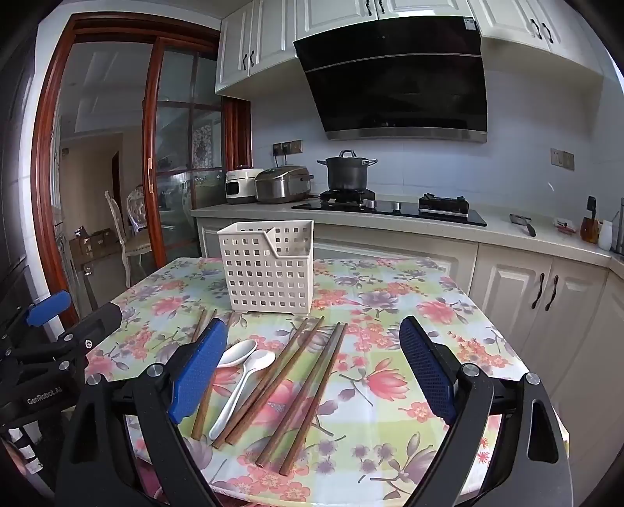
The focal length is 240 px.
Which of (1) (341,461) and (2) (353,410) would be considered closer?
(1) (341,461)

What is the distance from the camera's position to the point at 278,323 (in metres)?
0.384

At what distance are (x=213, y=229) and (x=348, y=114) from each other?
3.322 feet

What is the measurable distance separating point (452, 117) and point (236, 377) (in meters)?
1.277

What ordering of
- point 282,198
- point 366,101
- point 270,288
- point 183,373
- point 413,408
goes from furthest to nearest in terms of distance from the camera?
point 282,198
point 366,101
point 270,288
point 413,408
point 183,373

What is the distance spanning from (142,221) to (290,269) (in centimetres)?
352.7

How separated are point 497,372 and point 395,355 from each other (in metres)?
0.154

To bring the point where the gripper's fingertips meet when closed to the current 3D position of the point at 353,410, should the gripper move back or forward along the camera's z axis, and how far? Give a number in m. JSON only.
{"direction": "forward", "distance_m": 0.087}

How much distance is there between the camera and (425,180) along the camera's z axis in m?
1.172

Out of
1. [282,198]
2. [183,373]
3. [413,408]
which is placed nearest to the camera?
[183,373]

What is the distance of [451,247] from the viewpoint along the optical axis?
2.256ft

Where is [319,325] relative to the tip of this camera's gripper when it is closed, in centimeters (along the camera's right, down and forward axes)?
(0.8, 7.0, 24.3)

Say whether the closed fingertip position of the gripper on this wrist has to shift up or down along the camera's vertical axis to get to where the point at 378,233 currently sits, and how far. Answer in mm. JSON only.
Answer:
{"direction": "up", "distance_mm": 120}

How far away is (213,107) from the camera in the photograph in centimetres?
149.1

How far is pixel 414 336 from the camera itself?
9.5 centimetres

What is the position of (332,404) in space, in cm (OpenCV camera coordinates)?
(2.0, 15.9, 22.6)

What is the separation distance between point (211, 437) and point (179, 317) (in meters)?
0.271

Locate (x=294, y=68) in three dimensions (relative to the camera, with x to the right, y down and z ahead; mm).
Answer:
(-112, -1096, 1074)

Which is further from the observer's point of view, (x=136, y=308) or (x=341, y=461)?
(x=136, y=308)

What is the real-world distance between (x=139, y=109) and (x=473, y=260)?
5494 mm

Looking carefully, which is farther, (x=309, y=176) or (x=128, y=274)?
(x=128, y=274)

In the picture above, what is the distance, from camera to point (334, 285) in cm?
51.4

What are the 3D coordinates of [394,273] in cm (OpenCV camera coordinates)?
(19.6, 3.9, 56.4)

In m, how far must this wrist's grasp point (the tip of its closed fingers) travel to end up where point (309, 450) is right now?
0.149

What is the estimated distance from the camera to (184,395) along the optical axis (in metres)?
0.064

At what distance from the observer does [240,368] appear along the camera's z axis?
0.923ft

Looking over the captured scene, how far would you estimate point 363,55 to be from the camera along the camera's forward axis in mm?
826
